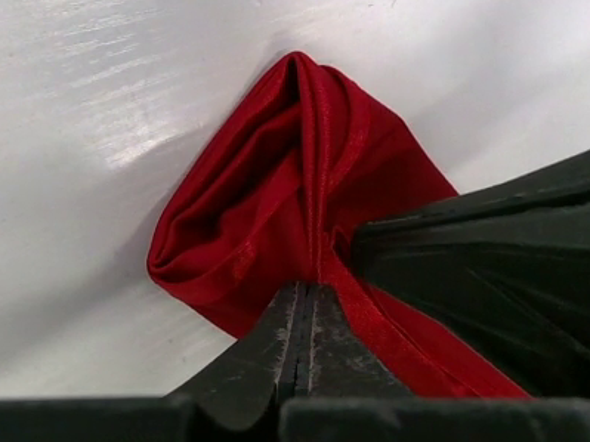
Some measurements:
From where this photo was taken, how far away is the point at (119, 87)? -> 148 millimeters
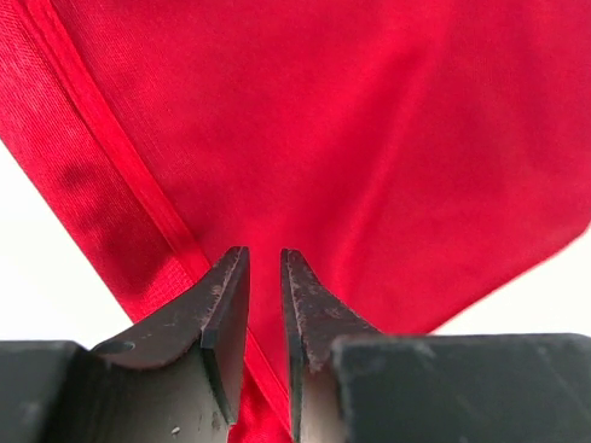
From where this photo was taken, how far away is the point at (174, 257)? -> 172 millimeters
